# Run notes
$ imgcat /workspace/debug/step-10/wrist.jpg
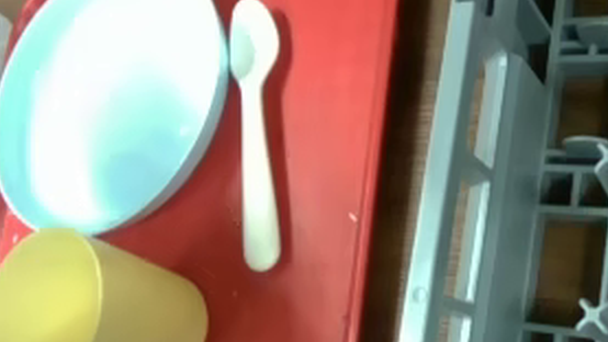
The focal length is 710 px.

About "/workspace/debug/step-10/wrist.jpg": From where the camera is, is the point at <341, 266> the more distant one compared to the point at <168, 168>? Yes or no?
no

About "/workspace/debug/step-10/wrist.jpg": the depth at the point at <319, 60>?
41.0 centimetres

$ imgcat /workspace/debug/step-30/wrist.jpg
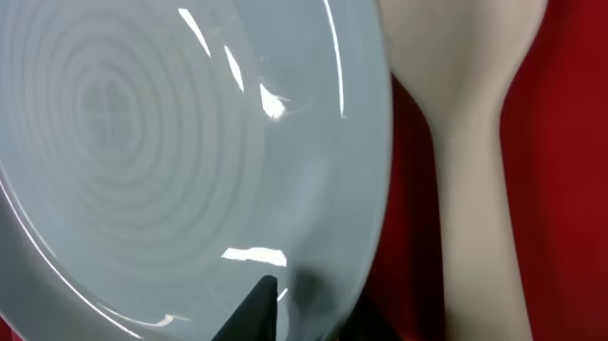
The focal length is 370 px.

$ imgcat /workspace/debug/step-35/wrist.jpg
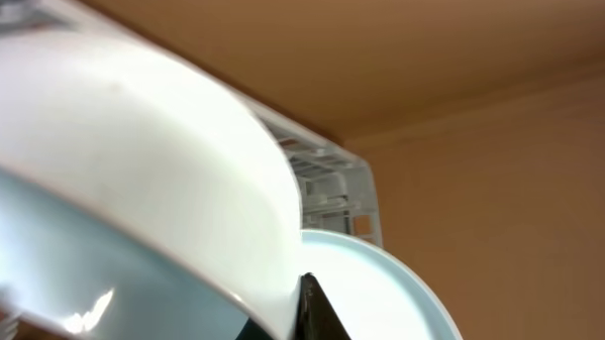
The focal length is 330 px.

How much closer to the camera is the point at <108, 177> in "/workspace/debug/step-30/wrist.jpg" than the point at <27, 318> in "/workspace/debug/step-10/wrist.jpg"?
24.4 centimetres

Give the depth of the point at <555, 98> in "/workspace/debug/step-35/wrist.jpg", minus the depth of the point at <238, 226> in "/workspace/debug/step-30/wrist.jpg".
43.9 centimetres

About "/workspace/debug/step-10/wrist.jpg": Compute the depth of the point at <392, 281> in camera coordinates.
34.6 centimetres

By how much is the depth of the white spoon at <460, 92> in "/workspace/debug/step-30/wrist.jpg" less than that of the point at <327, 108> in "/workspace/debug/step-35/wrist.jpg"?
44.9 centimetres

